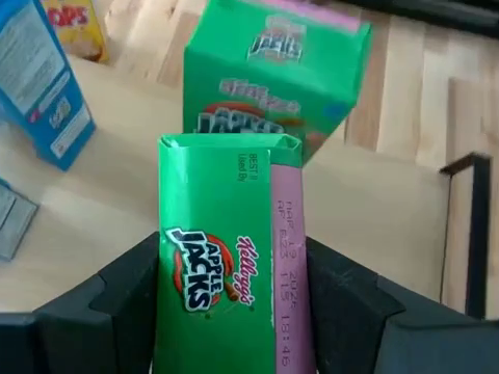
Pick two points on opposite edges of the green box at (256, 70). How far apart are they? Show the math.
Real size ≈ 7.1 cm
Edge pixels: (184, 53), (358, 94)
Size in the image = √((358 − 184)² + (94 − 53)²) = 179 px
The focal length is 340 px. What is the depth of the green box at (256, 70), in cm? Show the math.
Depth = focal length × real size ÷ size in the image = 340 × 7.1 ÷ 179 = 13.5 cm
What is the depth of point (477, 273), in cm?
20.0
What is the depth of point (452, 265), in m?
0.227
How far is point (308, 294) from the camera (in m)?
0.087
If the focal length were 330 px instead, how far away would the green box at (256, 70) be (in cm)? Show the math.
Depth = focal length × real size ÷ size in the image = 330 × 7.1 ÷ 179 = 13.1 cm
